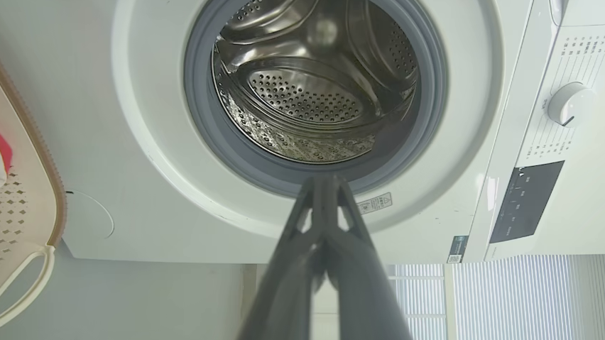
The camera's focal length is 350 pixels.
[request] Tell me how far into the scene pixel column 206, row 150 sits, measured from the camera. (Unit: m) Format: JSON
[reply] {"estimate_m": 0.524}
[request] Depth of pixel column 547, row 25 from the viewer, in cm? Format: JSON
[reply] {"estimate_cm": 36.0}
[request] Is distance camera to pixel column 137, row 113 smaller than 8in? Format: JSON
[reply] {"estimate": false}
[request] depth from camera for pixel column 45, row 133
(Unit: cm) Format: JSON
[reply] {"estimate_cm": 52.0}
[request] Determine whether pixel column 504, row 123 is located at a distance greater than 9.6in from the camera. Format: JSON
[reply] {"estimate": true}
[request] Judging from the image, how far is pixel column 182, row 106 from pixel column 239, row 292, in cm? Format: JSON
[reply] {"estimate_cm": 138.0}
